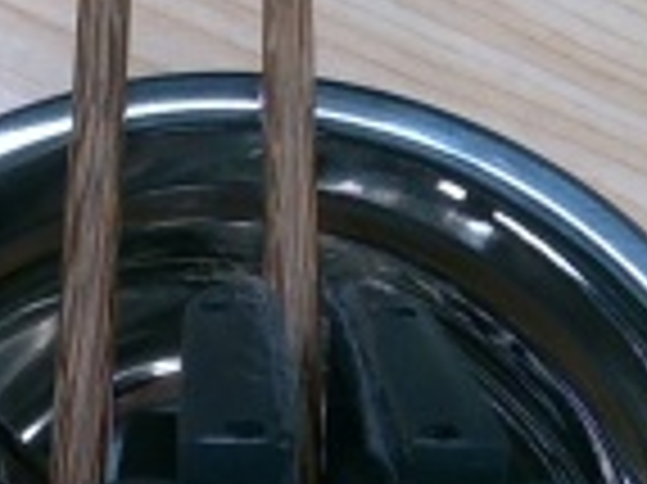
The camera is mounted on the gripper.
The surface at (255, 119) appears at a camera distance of 12 centimetres.
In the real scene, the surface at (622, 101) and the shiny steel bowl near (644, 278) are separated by 9 centimetres, point to point.
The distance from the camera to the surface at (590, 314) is 13 centimetres.
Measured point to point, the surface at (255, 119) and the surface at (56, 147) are 3 centimetres apart.
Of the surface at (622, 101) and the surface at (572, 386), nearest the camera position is the surface at (572, 386).
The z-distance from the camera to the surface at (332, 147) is 13 centimetres.
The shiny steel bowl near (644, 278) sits 13 centimetres from the camera.
